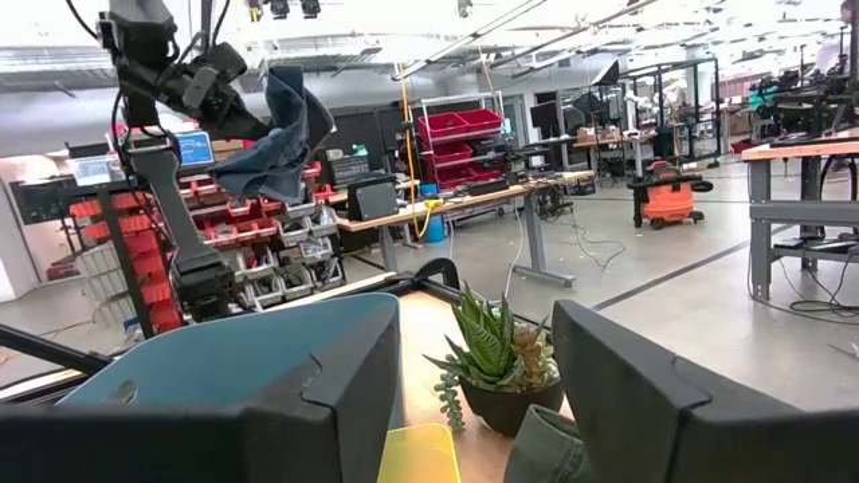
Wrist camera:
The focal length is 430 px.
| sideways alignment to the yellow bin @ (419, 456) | 2 cm to the left. |
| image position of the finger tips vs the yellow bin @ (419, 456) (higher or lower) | Higher. |
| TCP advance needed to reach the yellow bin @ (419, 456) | 14 cm. |
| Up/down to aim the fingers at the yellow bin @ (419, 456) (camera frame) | Down. |
